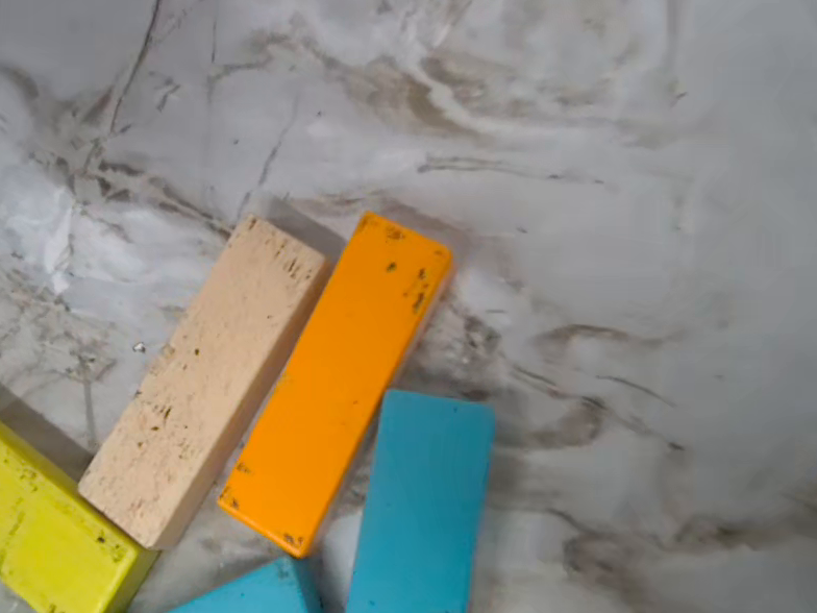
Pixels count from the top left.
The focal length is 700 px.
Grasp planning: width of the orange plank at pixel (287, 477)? approximately 2.7 centimetres
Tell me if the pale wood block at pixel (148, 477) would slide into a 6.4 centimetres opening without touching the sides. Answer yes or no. yes
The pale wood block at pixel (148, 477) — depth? approximately 19.4 centimetres
